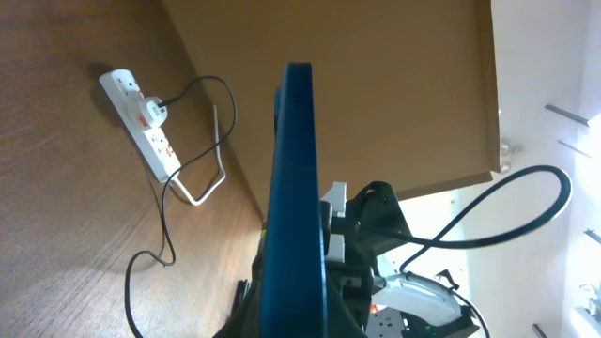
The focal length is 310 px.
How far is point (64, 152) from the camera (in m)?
0.387
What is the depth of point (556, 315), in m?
3.354
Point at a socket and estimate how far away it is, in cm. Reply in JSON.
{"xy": [117, 81], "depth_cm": 49.4}
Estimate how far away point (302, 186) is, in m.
0.086
